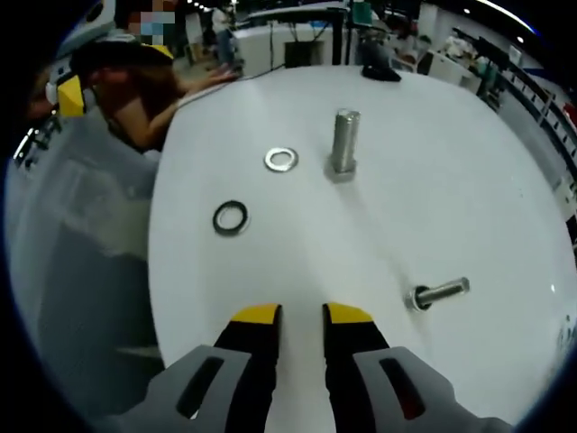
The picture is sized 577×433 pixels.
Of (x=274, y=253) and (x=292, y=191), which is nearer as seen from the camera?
(x=274, y=253)

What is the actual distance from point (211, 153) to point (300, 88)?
20.9 cm

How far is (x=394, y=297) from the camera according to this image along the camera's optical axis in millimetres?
124

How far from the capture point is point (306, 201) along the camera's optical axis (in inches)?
6.67

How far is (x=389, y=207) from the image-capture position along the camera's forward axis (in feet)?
0.533

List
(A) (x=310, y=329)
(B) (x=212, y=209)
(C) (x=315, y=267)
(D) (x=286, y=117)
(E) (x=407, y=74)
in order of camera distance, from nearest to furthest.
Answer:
1. (A) (x=310, y=329)
2. (C) (x=315, y=267)
3. (B) (x=212, y=209)
4. (D) (x=286, y=117)
5. (E) (x=407, y=74)

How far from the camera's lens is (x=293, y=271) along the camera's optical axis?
140 millimetres

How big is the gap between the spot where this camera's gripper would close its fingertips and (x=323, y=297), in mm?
18

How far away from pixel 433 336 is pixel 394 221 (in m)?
0.109

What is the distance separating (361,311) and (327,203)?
10.0 centimetres

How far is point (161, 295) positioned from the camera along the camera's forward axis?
0.131m

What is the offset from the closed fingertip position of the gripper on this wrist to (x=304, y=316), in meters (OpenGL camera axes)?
(0.002, -0.006, 0.002)

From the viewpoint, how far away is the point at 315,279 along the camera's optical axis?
0.448 ft

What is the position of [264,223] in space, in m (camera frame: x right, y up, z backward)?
(-0.026, -0.002, -0.161)

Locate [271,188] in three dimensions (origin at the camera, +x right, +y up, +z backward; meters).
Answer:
(-0.022, 0.031, -0.179)

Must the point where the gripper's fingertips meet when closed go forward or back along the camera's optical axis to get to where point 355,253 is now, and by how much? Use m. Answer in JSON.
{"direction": "forward", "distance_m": 0.019}

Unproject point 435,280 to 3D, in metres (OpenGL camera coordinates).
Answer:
(0.121, -0.051, -0.126)

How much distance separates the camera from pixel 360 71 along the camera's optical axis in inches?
13.90

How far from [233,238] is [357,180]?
0.418 ft

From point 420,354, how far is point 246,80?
0.520 metres

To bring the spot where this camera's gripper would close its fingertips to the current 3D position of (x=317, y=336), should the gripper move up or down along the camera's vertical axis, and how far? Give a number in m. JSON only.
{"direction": "down", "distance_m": 0.020}

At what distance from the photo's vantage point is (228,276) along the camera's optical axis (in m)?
0.140

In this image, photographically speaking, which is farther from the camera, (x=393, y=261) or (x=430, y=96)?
(x=430, y=96)

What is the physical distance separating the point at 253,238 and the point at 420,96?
46.8 cm

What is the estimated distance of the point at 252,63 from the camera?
1.407m

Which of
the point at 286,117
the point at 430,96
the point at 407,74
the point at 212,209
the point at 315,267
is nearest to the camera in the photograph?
the point at 315,267

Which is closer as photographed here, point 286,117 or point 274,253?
point 274,253
